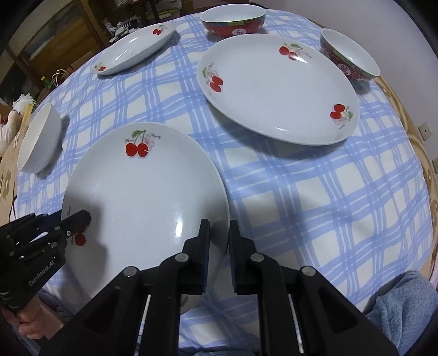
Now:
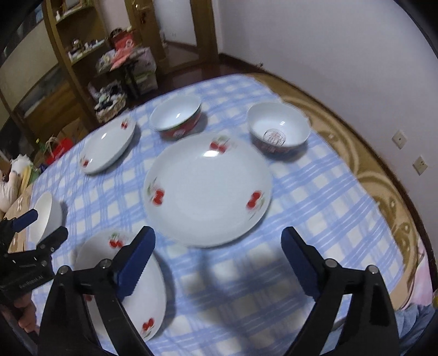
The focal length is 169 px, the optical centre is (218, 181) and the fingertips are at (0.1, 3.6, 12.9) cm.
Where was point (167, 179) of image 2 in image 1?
[226, 69]
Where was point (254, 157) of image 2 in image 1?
[334, 71]
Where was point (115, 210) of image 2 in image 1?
[139, 107]
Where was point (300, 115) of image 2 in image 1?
[368, 55]
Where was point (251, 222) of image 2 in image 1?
[342, 133]
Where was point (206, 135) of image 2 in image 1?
[276, 38]
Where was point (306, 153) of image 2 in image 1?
[370, 92]
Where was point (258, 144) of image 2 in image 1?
[335, 61]
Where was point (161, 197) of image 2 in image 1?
[219, 84]
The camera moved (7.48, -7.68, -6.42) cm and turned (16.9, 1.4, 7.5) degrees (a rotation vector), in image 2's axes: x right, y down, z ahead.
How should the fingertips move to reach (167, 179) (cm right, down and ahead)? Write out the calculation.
Match in image 1: (226, 69)
Lens distortion: too large to triangulate
Estimated depth ≈ 27.1 cm
Right of the camera ≈ -8.5 cm
Down from the camera ≈ -0.4 cm
From the fingertips = (right, down, depth) − fingertips = (-8.5, -0.4, 27.1) − (0.1, 3.6, 12.9) = (-8.6, -4.0, 14.2) cm
If I closed now, would that point be between the fingertips? no
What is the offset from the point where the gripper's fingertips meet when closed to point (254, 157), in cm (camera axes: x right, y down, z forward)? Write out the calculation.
Match in image 1: (334, 71)
Lens distortion: too large to triangulate
Estimated depth ≈ 25.4 cm
Right of the camera ≈ 5.6 cm
Down from the camera ≈ -3.7 cm
From the fingertips = (right, down, depth) − fingertips = (5.6, -3.7, 25.4) − (0.1, 3.6, 12.9) = (5.5, -7.3, 12.5) cm
If I closed now, would that point be between the fingertips? no
